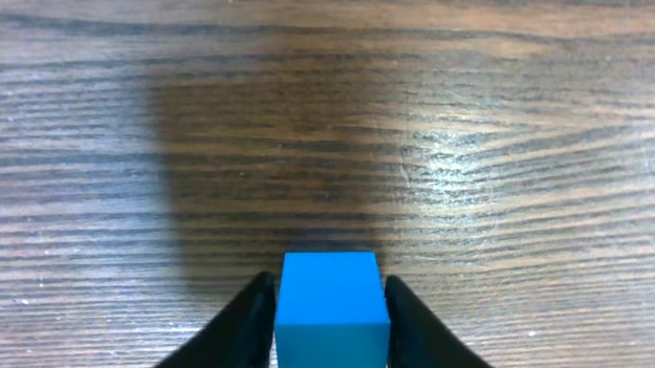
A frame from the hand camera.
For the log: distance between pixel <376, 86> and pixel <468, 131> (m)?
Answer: About 0.026 meters.
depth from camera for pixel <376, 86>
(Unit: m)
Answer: About 0.079 meters.
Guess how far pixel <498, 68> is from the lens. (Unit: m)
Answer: About 0.079 meters.
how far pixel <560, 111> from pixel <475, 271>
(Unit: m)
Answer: About 0.049 meters.
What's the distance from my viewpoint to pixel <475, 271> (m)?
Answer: About 0.101 meters.
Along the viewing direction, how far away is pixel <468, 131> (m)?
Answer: About 0.084 meters.
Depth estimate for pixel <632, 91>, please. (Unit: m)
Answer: About 0.081 meters.
